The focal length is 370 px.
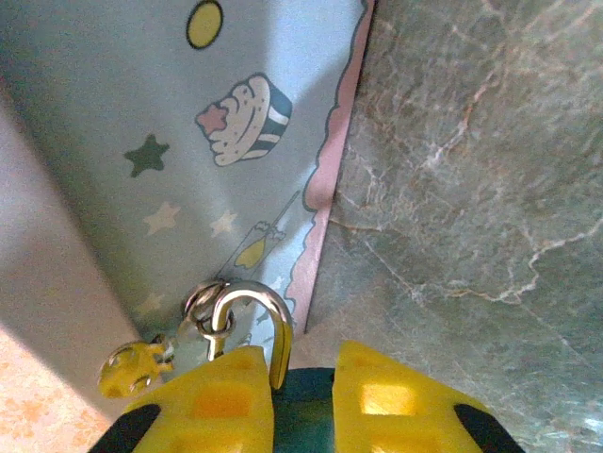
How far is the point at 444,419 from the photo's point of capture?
0.194 ft

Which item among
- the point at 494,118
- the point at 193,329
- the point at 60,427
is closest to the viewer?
the point at 494,118

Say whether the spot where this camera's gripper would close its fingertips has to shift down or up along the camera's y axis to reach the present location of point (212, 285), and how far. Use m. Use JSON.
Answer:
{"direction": "up", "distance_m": 0.020}

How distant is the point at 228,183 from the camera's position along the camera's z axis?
73 millimetres

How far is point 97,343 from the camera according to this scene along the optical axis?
71 millimetres

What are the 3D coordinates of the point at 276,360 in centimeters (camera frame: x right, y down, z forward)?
(-0.6, 3.0, 8.1)

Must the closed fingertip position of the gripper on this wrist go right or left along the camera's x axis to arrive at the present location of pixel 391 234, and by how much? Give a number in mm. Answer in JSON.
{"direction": "right", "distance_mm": 21}

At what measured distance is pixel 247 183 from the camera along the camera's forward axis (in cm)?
7.6

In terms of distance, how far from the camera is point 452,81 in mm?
64

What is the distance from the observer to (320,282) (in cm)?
13.5

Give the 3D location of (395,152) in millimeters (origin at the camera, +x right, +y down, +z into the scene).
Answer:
(20, -16, 81)

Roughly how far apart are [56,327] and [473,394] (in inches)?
3.88

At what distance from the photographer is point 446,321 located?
93 millimetres

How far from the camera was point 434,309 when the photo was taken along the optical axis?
9.4cm

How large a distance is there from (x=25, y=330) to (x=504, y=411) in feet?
0.34

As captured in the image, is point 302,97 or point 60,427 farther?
point 60,427

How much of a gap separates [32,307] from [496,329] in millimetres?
89

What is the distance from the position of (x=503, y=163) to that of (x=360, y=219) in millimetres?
43

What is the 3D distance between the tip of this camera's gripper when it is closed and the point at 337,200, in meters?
0.04

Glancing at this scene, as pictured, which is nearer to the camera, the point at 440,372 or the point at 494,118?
the point at 494,118

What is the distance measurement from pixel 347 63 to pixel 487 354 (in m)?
0.07

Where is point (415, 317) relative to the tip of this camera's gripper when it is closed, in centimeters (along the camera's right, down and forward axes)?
(3.0, -0.9, 0.8)

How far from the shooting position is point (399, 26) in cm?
6.6

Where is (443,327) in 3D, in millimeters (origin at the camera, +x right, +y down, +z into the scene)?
(36, 27, 95)

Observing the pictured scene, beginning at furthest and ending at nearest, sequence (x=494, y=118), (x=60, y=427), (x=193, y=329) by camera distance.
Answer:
1. (x=60, y=427)
2. (x=193, y=329)
3. (x=494, y=118)

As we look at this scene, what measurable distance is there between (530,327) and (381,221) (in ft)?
0.13

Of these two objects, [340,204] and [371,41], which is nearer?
[371,41]
